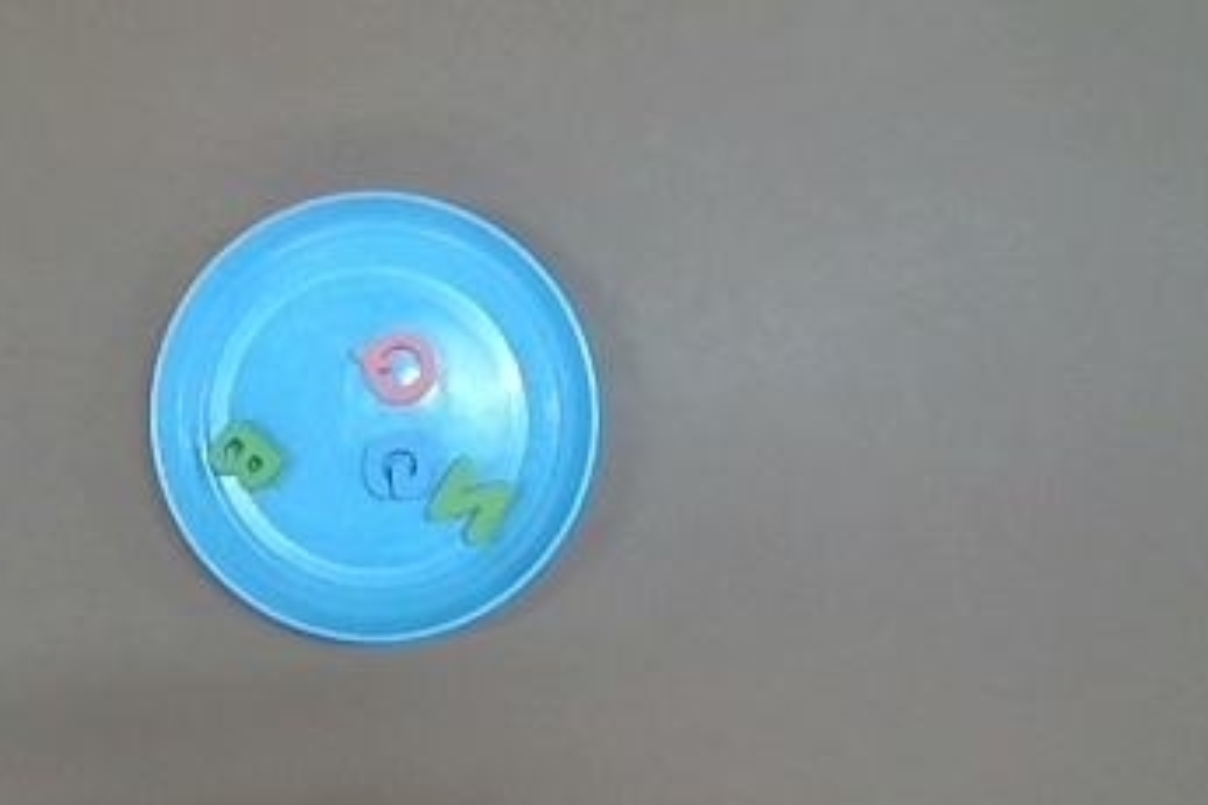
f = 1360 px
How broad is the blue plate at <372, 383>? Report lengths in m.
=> approximately 0.20 m
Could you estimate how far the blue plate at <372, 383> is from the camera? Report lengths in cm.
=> approximately 61 cm
